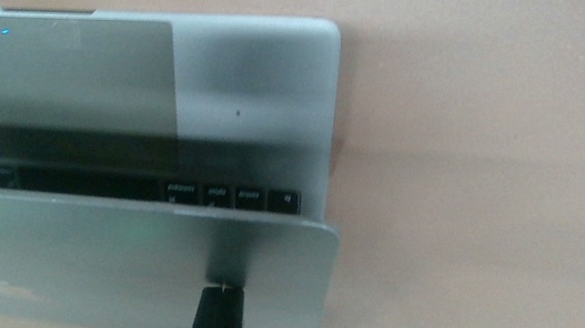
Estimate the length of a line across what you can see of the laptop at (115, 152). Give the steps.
Actual span ≈ 15.8 cm
Edges: (109, 327), (120, 13)
Apparent span = √((120 - 109)² + (327 - 13)²) = 314 px
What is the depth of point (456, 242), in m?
0.244
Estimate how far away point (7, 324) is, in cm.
32.3
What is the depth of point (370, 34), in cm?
21.0
